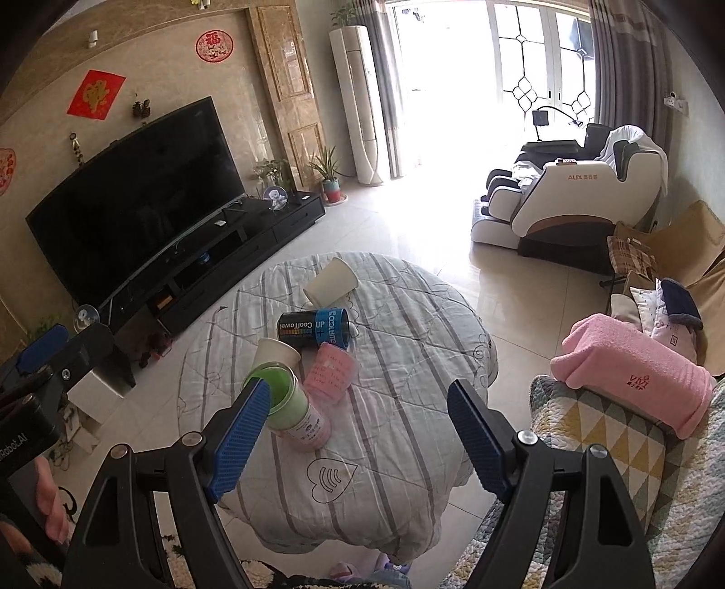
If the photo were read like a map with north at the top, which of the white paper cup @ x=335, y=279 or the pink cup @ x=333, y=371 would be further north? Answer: The white paper cup
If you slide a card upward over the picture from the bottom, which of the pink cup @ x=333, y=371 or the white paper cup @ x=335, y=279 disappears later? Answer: The white paper cup
